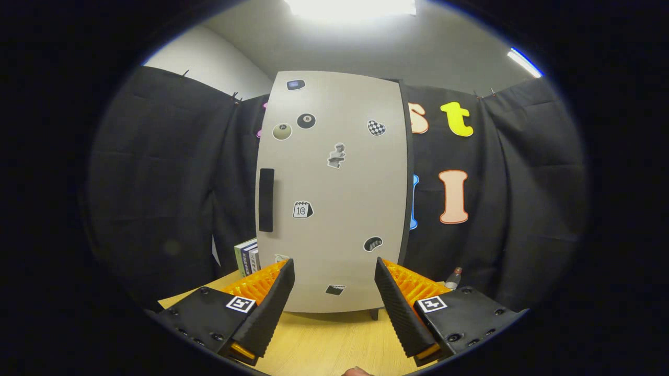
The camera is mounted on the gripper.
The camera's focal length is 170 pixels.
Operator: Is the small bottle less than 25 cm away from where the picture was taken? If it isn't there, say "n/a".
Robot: Nope
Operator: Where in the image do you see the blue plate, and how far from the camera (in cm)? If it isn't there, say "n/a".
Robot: n/a
